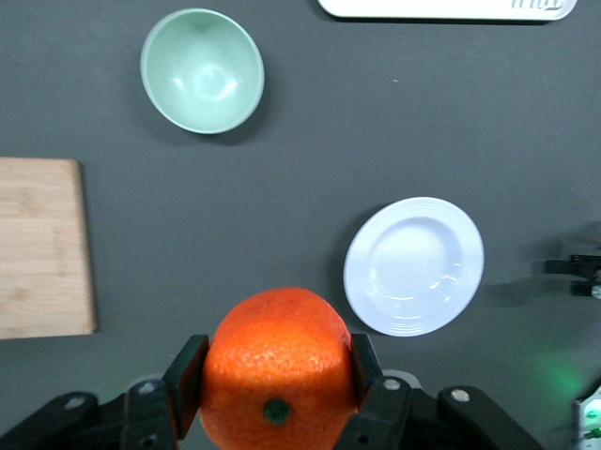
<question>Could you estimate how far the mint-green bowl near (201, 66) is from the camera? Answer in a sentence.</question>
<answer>The mint-green bowl near (201, 66) is at a depth of 18 in.</answer>
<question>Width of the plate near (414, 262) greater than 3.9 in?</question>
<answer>yes</answer>
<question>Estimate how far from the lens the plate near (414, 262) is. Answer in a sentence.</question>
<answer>The range from the camera to the plate near (414, 262) is 23 in.</answer>
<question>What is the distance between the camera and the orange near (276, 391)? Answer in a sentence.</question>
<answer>Measured from the camera, the orange near (276, 391) is 5 in away.</answer>
